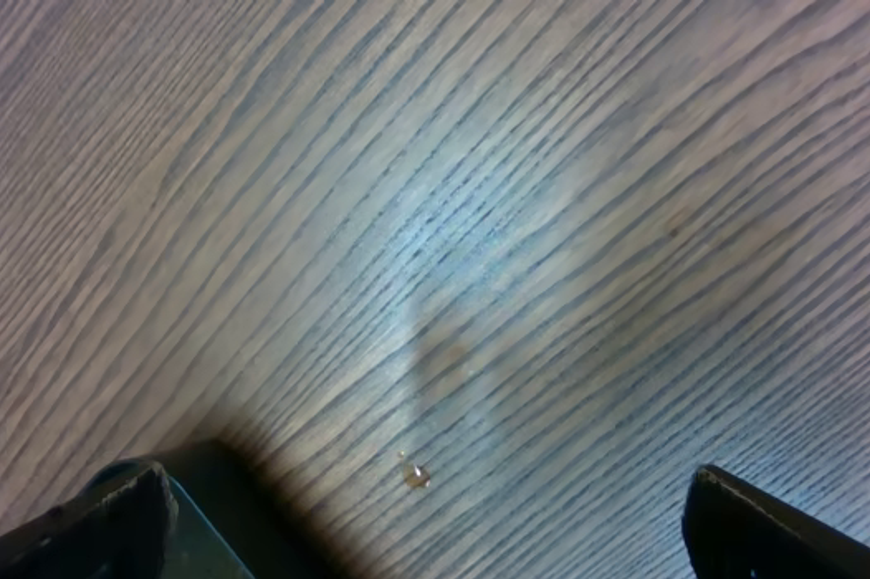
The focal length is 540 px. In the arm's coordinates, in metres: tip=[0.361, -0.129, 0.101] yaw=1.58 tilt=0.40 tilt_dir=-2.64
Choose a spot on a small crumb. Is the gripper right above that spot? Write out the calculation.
Small crumb: pixel (417, 473)
Going straight down, the gripper lands at: (483, 367)
Offset right in the picture ≈ -0.025 m
Offset up in the picture ≈ -0.043 m
Picture right, in the arm's axes = (cos(yaw), sin(yaw)) = (cos(1.58), sin(1.58)) = (-0.009, 1.000)
Picture up, in the arm's axes = (-sin(yaw), cos(yaw)) = (-1.000, -0.009)
Move = offset right × picture right + offset up × picture up = -0.025 × (-0.009, 1.000) + (-0.043) × (-1.000, -0.009) = (0.043, -0.025) m
Target = tip + move = (0.361, -0.129) + (0.043, -0.025) = (0.404, -0.154) m
Length of the move = √(0.043² + (-0.025)²) = 0.050 m
Lined up (within 0.02 m)? 0.050 ≥ 0.02, so no
